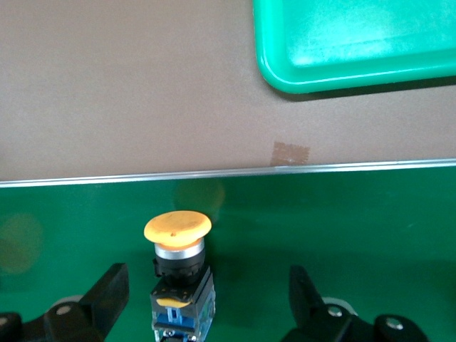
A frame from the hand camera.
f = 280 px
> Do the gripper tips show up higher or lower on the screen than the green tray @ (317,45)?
lower
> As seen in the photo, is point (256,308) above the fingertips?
no
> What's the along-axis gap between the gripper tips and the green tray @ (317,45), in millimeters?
64 millimeters
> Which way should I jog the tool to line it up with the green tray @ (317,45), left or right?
right
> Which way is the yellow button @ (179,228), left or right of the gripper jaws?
left
